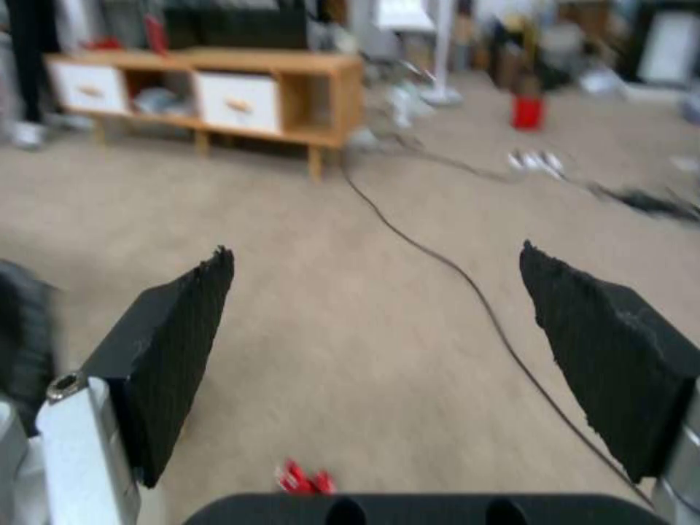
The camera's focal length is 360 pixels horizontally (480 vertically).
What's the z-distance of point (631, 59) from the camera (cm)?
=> 271.0 cm, roughly.
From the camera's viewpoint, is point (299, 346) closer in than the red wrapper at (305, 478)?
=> no
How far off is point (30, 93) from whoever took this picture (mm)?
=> 2027 mm from the camera.
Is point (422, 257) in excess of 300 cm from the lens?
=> no
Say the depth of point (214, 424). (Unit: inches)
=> I'd say 30.1 in.
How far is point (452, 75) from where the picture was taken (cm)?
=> Around 345.5 cm.
